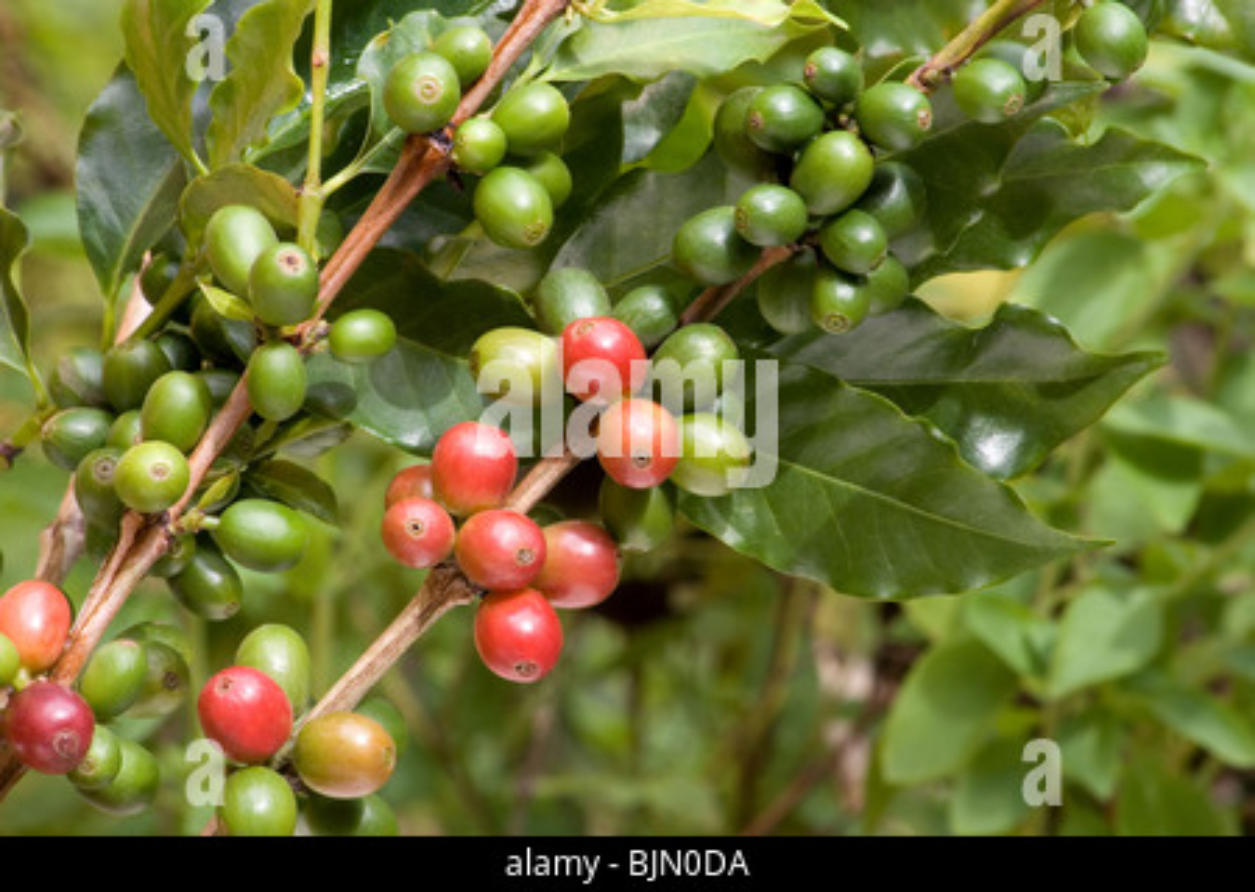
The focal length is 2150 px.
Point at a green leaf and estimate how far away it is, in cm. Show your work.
Pixel: (871, 500)
Edges: (681, 497), (1091, 544)
Span in the image = √((1091 − 681)² + (544 − 497)²) = 413 px
Physical span ≈ 6.9 cm
Depth = focal length × physical span ÷ span in the image = 2150 × 6.9 ÷ 413 = 35.9 cm
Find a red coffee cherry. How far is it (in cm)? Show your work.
Pixel: (246, 714)
Edges: (213, 678), (277, 751)
Span in the image = √((277 − 213)² + (751 − 678)²) = 97 px
Physical span ≈ 1.5 cm
Depth = focal length × physical span ÷ span in the image = 2150 × 1.5 ÷ 97 = 33.2 cm
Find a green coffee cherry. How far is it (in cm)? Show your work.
Pixel: (260, 536)
Edges: (218, 525), (305, 544)
Span in the image = √((305 − 218)² + (544 − 525)²) = 89 px
Physical span ≈ 1.4 cm
Depth = focal length × physical span ÷ span in the image = 2150 × 1.4 ÷ 89 = 33.8 cm
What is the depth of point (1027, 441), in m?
0.365
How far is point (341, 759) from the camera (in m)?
0.330
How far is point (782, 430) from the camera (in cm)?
36.7
